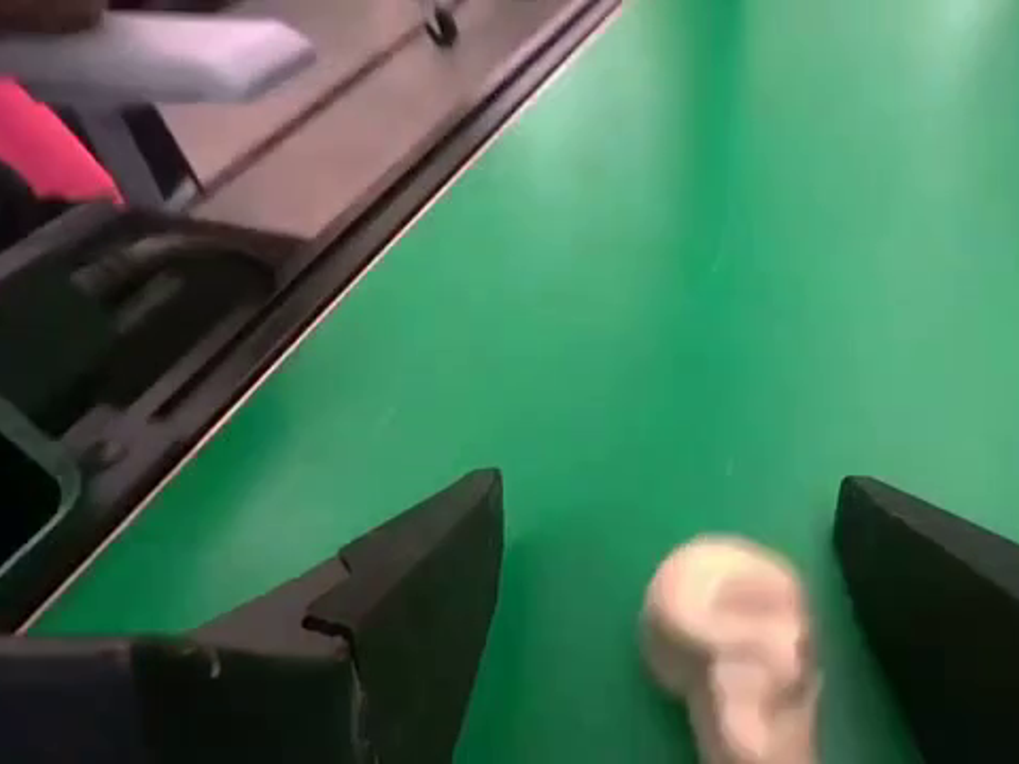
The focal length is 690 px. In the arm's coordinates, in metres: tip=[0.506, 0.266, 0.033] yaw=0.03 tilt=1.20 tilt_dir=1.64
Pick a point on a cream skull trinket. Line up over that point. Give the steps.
Cream skull trinket: at (729, 635)
Going straight down, the gripper lands at: (680, 517)
Error right in the image ≈ 0.004 m
Error up in the image ≈ -0.028 m
Image right, in the arm's axes = (cos(yaw), sin(yaw)) = (cos(0.03), sin(0.03)) = (1.000, 0.030)
Image up, in the arm's axes = (-sin(yaw), cos(yaw)) = (-0.030, 1.000)
Move = error right × image right + error up × image up = 0.004 × (1.000, 0.030) + (-0.028) × (-0.030, 1.000) = (0.005, -0.028) m
Target = tip + move = (0.506, 0.266) + (0.005, -0.028) = (0.511, 0.238) m
Length of the move = √(0.005² + (-0.028)²) = 0.028 m
Already lined up (within 0.02 m)? 0.028 ≥ 0.02, so no
